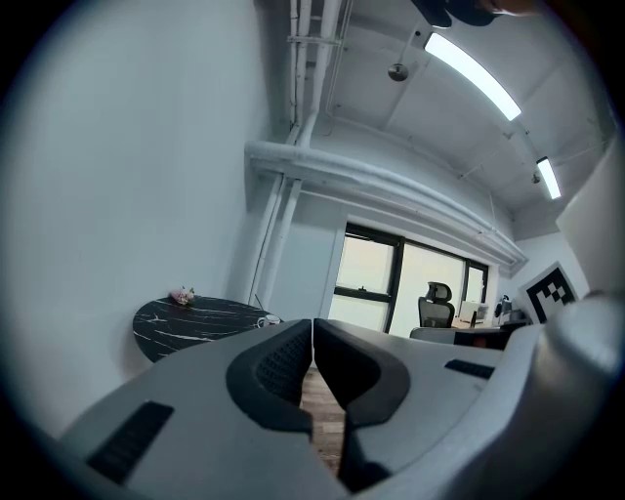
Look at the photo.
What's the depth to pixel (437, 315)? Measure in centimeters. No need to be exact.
Its depth is about 134 cm.
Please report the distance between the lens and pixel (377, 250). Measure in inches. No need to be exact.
82 in from the camera.
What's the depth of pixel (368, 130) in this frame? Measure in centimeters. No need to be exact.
Depth: 176 cm.
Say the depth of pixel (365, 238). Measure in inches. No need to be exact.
Somewhere near 80 in.
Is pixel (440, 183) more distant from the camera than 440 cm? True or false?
false
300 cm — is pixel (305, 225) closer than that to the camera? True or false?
true
